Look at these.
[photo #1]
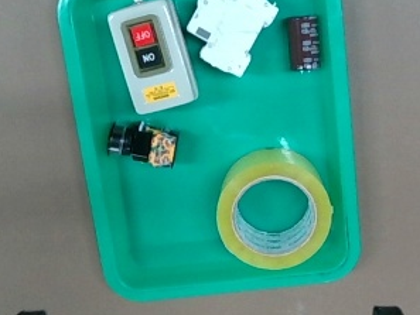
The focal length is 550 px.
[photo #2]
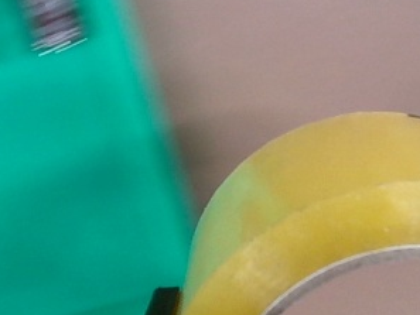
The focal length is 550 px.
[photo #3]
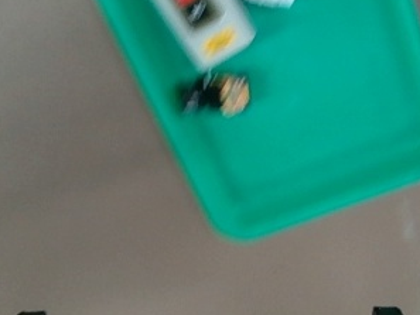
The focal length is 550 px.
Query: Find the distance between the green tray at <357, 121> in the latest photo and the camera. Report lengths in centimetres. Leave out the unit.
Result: 55.7
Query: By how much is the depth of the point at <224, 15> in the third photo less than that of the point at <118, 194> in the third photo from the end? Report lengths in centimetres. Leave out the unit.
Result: 10.7
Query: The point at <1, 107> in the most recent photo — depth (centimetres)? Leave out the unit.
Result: 57.1
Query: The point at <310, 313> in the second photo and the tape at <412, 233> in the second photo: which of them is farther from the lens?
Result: point at <310, 313> in the second photo
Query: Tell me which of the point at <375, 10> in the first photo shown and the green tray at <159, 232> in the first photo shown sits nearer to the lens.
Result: point at <375, 10> in the first photo shown
